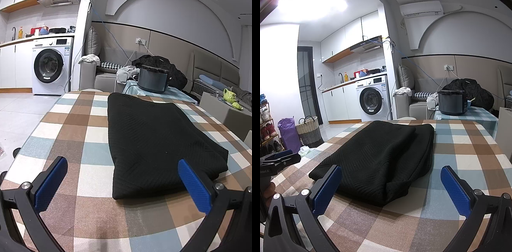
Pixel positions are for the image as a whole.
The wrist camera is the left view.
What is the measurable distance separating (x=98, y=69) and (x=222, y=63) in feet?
10.985

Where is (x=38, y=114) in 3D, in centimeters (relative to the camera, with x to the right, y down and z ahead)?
(-107.6, -12.7, 137.1)

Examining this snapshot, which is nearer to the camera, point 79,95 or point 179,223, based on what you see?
point 179,223

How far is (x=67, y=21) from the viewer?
180.7 centimetres

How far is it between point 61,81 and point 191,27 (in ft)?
9.980

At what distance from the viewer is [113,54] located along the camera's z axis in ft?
7.279

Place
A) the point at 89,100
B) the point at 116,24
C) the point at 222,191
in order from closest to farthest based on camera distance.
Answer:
1. the point at 222,191
2. the point at 89,100
3. the point at 116,24

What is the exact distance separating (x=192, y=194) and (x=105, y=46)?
2690 millimetres

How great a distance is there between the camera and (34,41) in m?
1.396

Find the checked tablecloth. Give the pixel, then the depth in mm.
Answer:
(83,139), 311 mm

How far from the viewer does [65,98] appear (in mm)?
520

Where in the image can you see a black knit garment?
(153, 139)

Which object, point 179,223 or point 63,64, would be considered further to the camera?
point 63,64

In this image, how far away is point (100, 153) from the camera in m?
0.281

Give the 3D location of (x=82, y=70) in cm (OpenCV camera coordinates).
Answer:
(-56.8, -71.4, 155.3)

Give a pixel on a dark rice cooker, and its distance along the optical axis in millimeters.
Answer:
[152, 79], 1133 millimeters

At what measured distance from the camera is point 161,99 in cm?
70.1

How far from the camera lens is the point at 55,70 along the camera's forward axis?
170.1 centimetres

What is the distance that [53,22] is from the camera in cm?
173.7

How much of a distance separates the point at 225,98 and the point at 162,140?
1048mm

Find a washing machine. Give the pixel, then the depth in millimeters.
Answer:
(52, 69), 1699 millimeters
